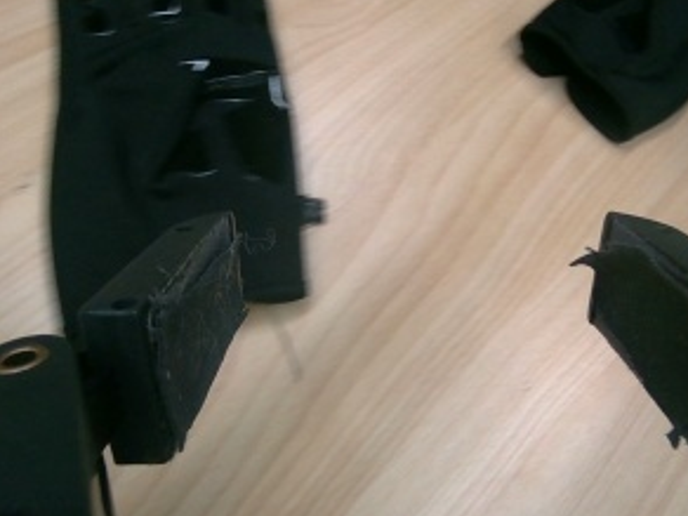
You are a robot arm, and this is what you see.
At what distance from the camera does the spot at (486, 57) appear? 27.6 centimetres.
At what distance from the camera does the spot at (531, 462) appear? 19.3 centimetres.
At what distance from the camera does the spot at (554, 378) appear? 20.7 centimetres.
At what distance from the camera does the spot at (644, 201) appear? 24.9 centimetres.
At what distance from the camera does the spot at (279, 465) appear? 18.5 centimetres.
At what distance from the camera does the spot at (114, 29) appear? 23.8 centimetres.
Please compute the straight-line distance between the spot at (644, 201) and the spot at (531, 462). 14.6 centimetres.
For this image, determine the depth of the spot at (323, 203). 22.7 centimetres.
